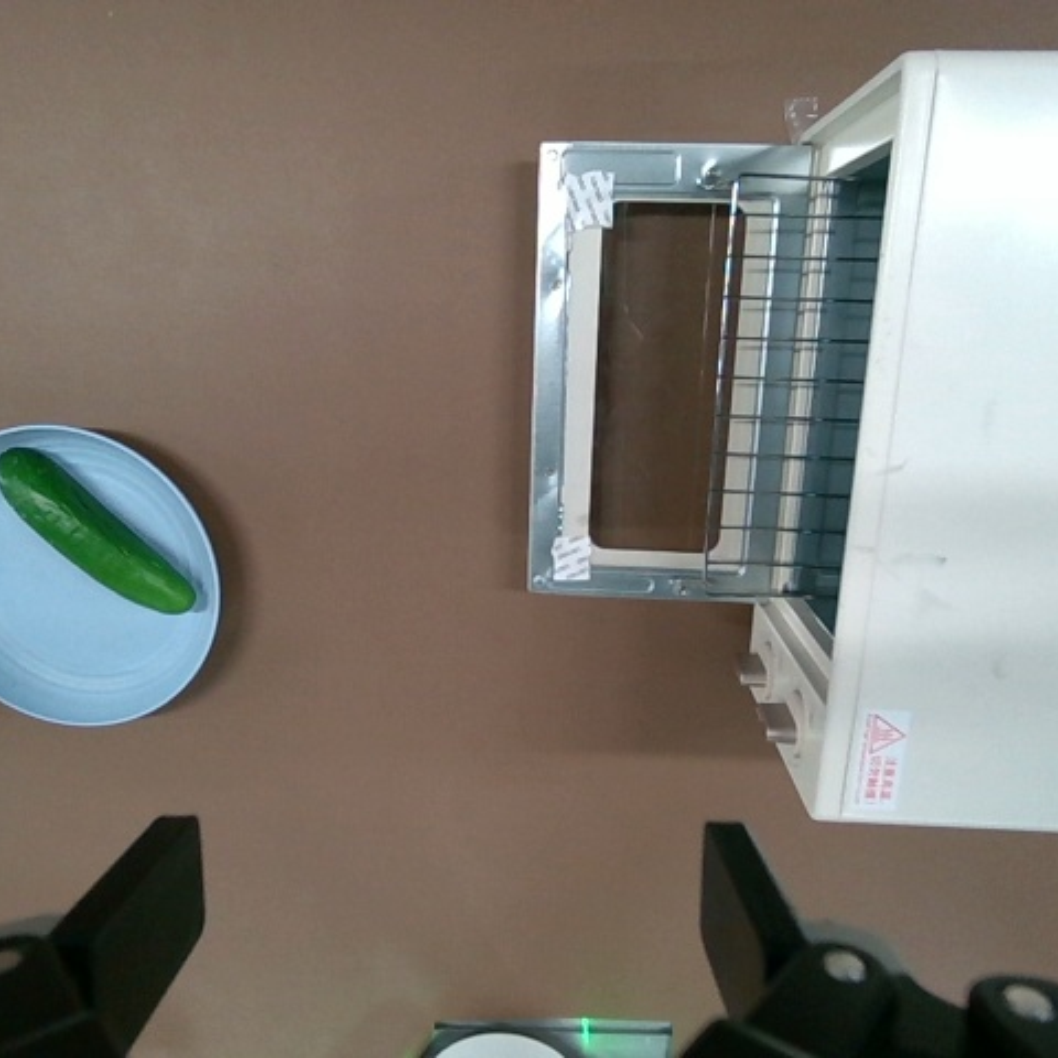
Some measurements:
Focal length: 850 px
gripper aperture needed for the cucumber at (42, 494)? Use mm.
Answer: 39
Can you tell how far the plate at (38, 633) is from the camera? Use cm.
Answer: 63.3
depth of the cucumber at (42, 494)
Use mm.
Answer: 572
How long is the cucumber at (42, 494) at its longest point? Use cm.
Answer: 15.9
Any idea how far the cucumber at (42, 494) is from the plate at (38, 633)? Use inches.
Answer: 4.9
